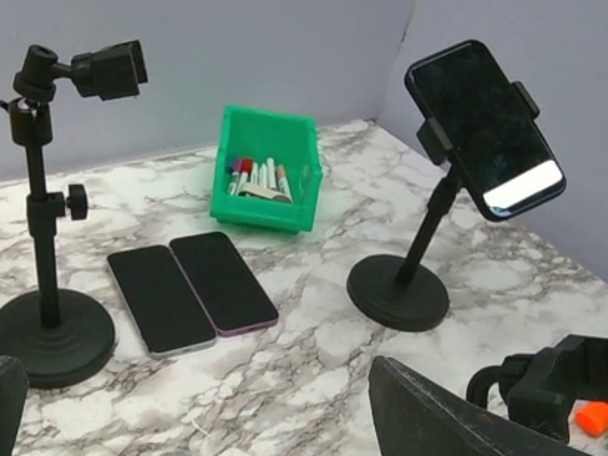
Which direction, right or left, gets the purple phone over to the phone stand at <56, 328>?
left

Would a 30 cm forward shift leave the gripper's fingertips short of the phone stand at <56, 328>? Write 1 for yes and 0 for no.
0

